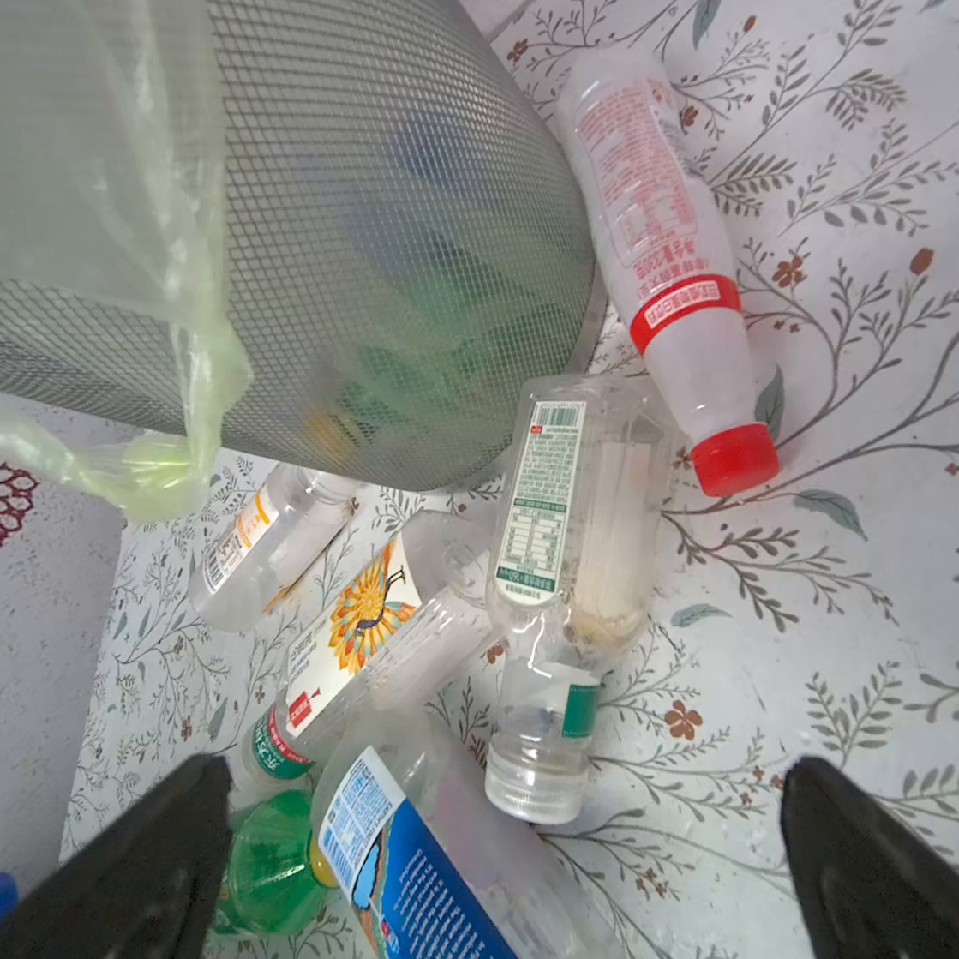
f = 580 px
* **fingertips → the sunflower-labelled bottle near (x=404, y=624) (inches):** 6.4
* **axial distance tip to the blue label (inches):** 1.8
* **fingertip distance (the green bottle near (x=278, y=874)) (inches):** 10.4
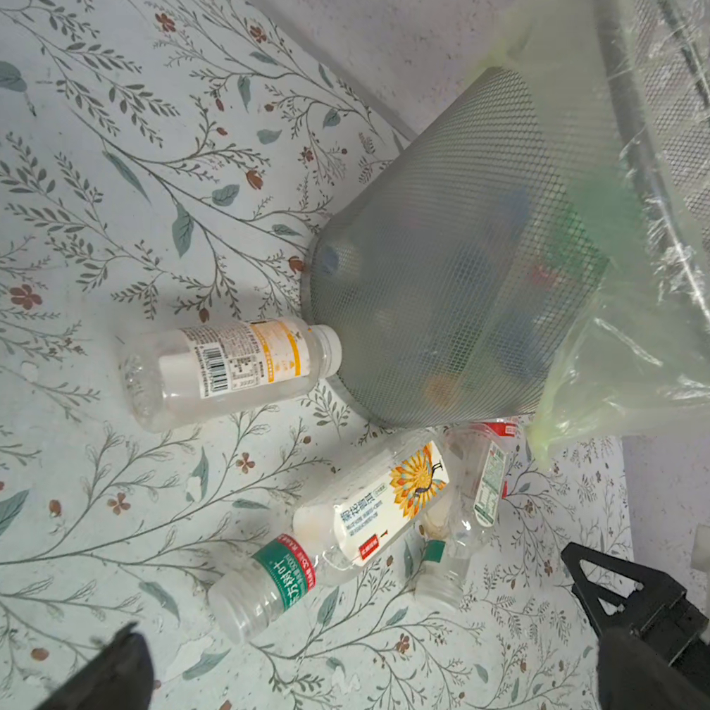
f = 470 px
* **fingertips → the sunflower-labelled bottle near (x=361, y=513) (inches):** 9.6
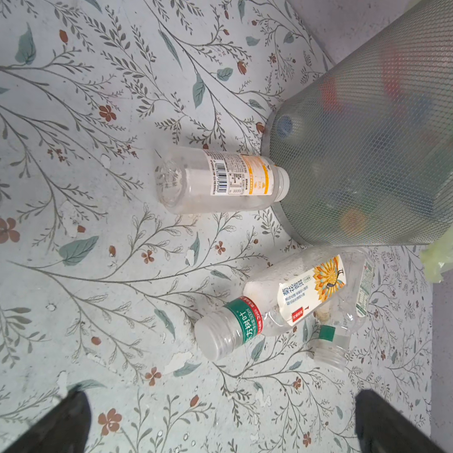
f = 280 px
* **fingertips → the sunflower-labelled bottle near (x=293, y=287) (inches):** 8.5
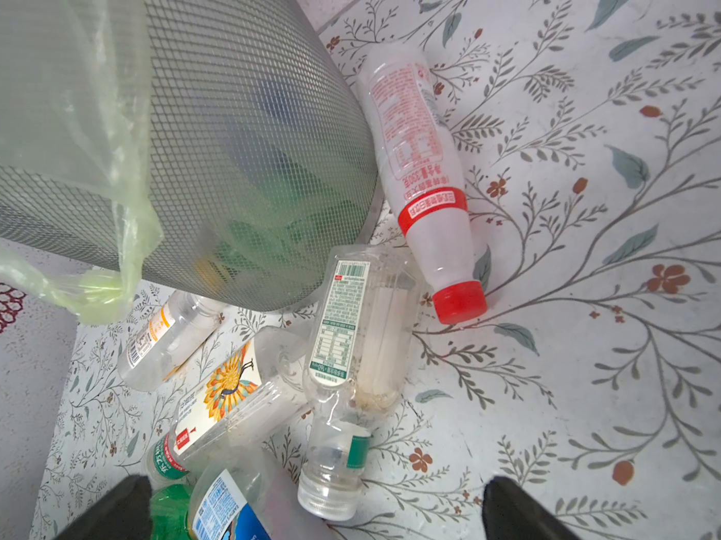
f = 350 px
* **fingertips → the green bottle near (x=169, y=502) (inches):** 10.5
